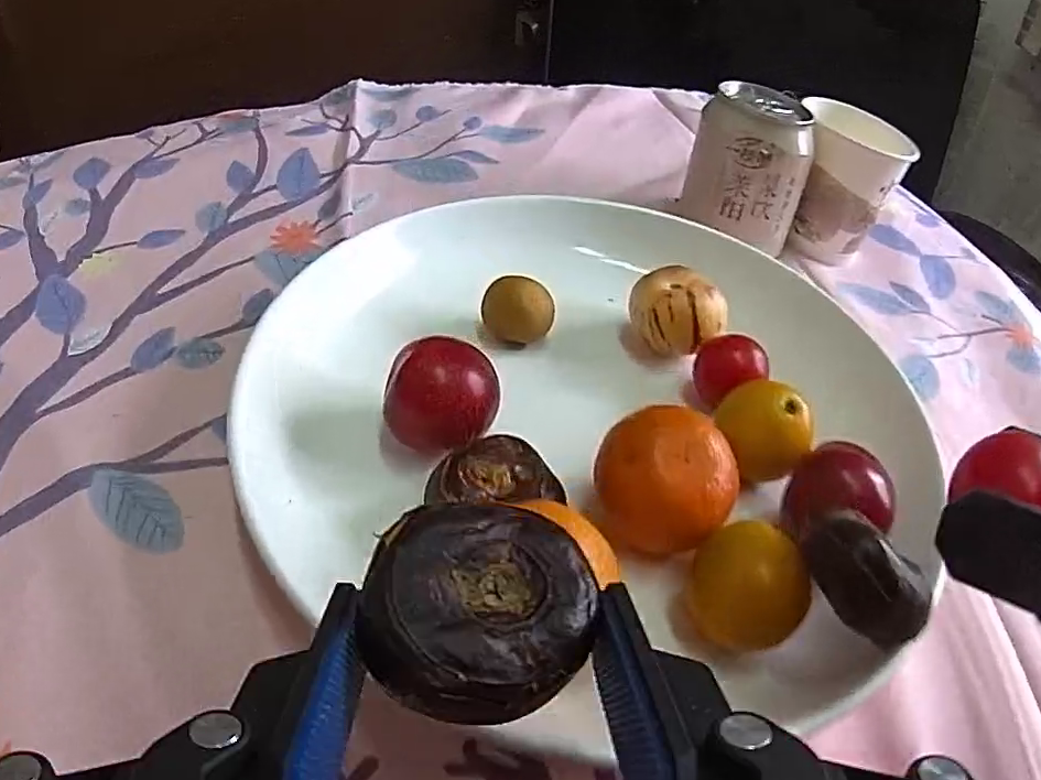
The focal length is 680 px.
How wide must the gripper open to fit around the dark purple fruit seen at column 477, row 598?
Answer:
39 mm
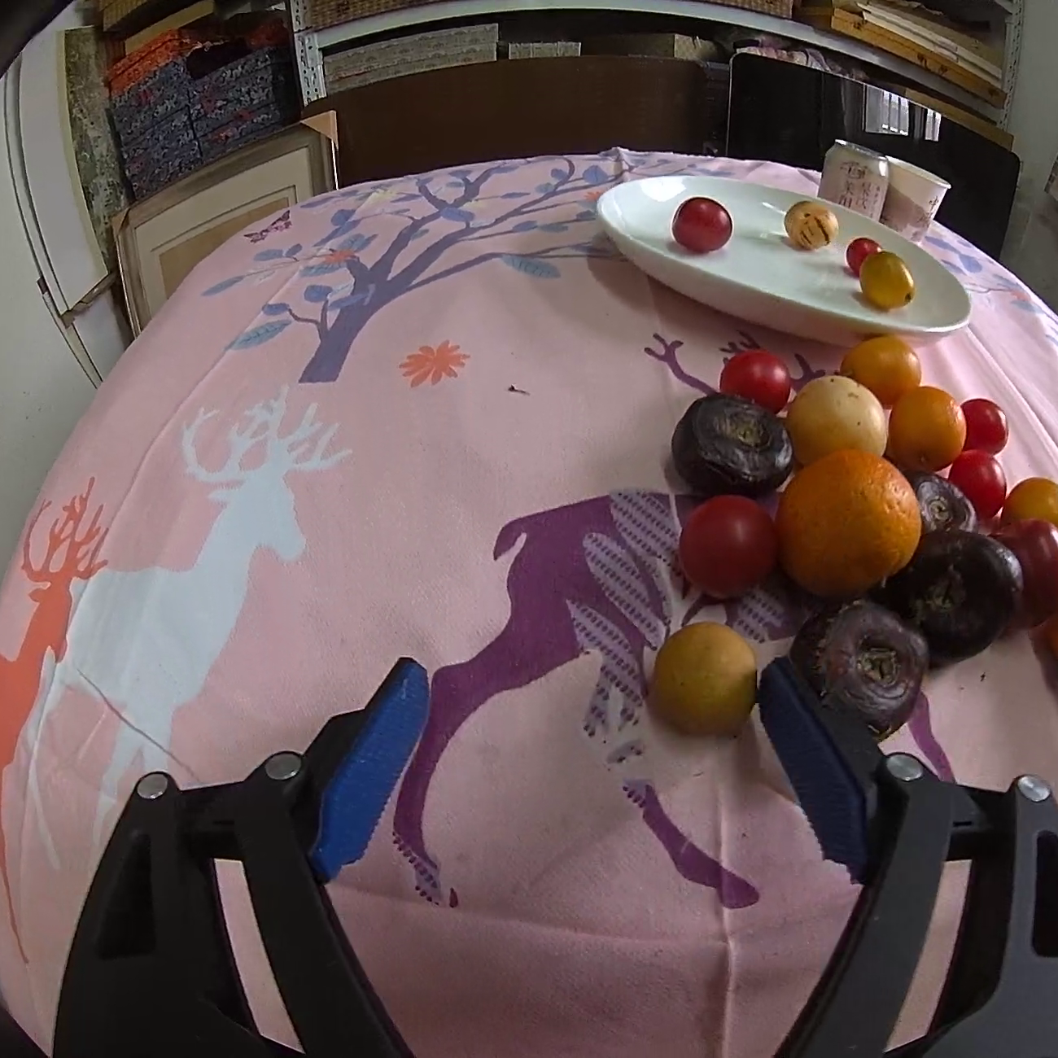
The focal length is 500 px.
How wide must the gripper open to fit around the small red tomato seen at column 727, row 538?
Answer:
30 mm
